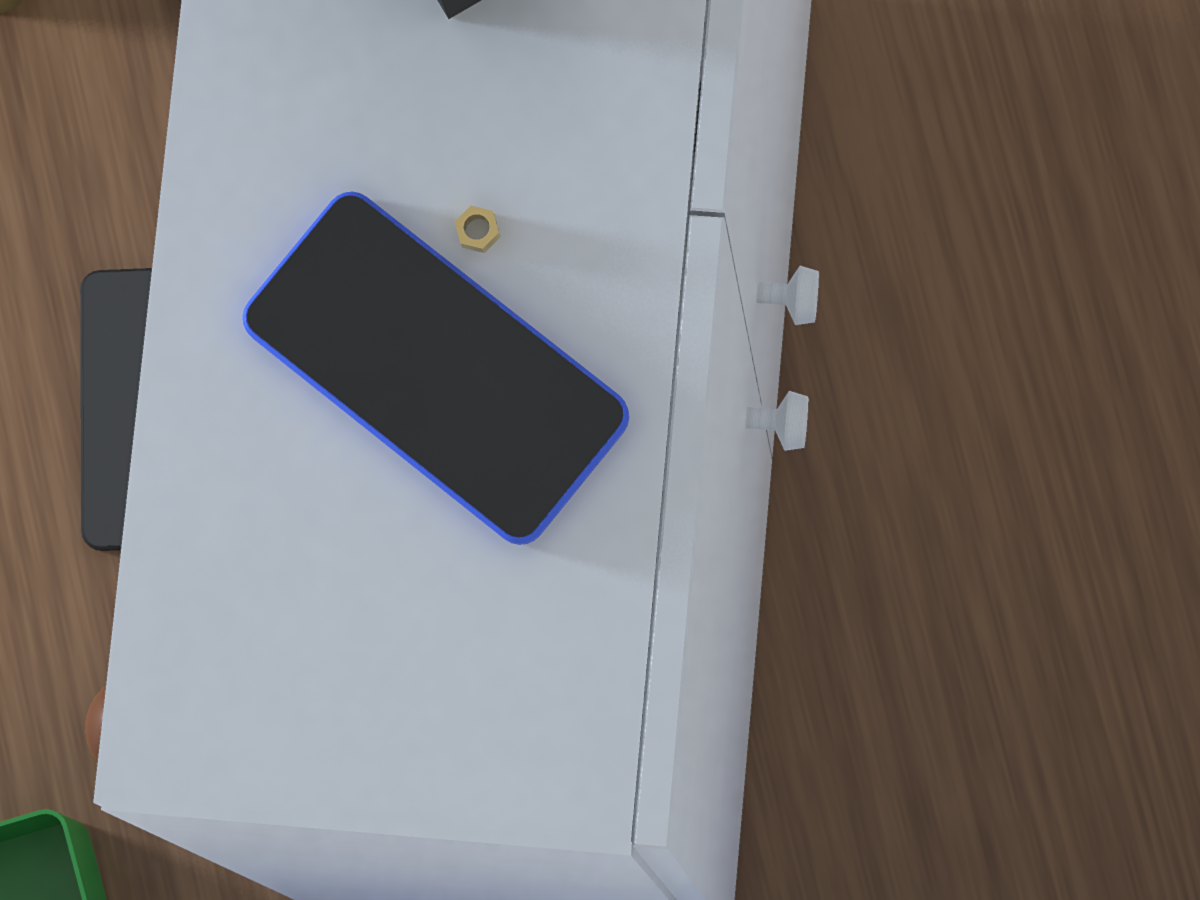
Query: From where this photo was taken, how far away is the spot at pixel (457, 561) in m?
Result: 1.71 metres
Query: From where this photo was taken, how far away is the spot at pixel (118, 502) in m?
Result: 2.32 metres
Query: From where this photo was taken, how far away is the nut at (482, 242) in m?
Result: 1.72 metres
